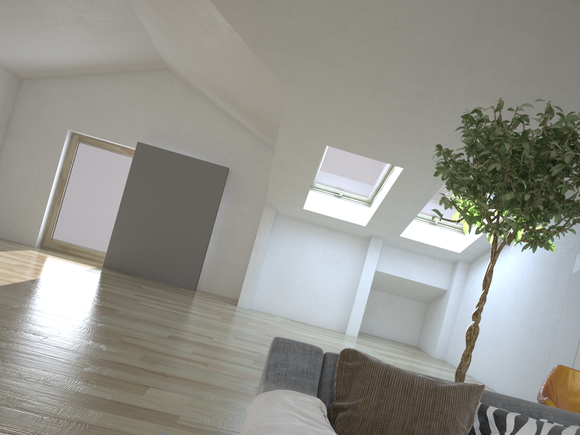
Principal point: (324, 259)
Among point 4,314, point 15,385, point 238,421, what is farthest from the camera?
point 4,314

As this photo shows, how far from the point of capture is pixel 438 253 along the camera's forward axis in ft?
27.9

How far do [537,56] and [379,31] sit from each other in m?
1.42

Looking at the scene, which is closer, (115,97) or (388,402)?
(388,402)

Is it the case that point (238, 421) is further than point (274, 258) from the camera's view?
No

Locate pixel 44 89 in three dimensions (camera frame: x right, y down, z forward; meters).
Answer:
(-4.92, -2.98, 8.81)

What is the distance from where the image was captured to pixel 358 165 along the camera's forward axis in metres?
7.29

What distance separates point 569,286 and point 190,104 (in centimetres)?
693

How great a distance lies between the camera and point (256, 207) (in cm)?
921

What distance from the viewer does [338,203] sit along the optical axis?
319 inches

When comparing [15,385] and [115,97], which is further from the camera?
[115,97]

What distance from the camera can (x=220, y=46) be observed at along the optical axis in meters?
5.71

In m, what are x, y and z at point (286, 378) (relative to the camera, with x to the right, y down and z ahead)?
(-0.14, 0.43, 1.82)

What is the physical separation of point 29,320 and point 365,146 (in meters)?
4.08

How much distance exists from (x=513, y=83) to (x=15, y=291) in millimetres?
5140

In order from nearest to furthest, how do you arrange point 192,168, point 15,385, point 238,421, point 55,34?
point 15,385
point 238,421
point 55,34
point 192,168

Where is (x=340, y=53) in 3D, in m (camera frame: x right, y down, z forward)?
(0.15, -2.01, 4.91)

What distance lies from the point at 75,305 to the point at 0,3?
4.26 meters

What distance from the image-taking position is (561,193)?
2.15 m

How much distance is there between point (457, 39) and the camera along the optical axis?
4.48m

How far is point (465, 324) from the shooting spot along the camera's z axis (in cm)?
813

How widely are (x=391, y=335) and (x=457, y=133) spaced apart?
479cm

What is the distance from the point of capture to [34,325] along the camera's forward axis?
3753mm
